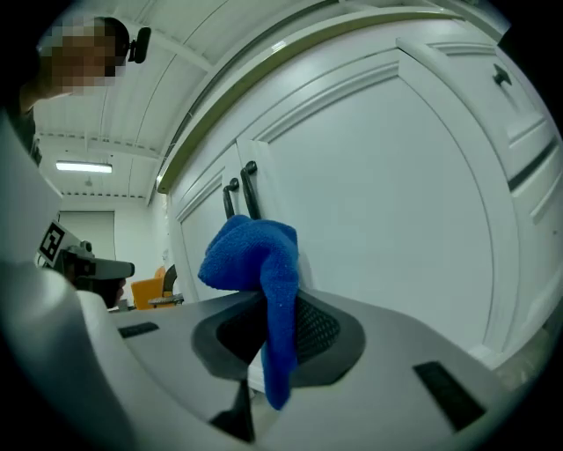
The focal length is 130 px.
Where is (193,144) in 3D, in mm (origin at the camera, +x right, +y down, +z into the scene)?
(-207, -185, 253)

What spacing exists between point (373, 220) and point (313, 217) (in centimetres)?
5.7

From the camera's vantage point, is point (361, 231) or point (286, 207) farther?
point (286, 207)

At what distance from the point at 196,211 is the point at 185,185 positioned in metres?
0.10

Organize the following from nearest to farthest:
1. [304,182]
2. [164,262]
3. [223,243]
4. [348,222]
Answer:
[223,243] → [348,222] → [304,182] → [164,262]

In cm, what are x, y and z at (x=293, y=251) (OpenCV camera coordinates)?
(0.8, 2.0, 9.0)

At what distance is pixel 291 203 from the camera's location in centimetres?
14.4

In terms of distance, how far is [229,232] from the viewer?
0.310 feet

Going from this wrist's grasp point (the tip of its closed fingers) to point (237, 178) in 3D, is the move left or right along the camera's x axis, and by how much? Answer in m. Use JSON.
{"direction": "left", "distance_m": 0.057}

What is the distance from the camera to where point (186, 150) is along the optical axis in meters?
0.26

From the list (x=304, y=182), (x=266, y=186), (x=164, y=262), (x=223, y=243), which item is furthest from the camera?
(x=164, y=262)

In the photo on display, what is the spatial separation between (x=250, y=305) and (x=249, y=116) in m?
0.25

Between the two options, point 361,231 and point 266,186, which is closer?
point 361,231

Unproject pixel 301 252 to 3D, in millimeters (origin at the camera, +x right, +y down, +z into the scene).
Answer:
(21, 31, 138)

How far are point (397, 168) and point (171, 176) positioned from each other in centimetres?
48.5

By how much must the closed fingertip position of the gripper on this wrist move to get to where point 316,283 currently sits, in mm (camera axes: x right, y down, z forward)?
(43, 10, 23)

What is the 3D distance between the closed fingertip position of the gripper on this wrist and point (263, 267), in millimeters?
32

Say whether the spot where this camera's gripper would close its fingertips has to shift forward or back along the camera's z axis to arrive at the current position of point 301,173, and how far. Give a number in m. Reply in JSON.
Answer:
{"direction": "forward", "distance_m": 0.033}

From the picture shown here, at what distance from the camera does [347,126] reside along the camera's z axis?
11.3 cm

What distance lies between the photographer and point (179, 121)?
4.991ft

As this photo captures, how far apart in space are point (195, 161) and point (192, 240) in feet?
0.59

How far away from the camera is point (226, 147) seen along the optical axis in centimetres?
20.1

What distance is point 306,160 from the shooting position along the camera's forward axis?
136 mm

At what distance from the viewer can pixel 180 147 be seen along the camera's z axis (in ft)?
0.80

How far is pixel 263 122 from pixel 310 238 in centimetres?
17.0

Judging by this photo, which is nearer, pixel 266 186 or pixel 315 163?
pixel 315 163

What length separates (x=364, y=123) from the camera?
104 mm
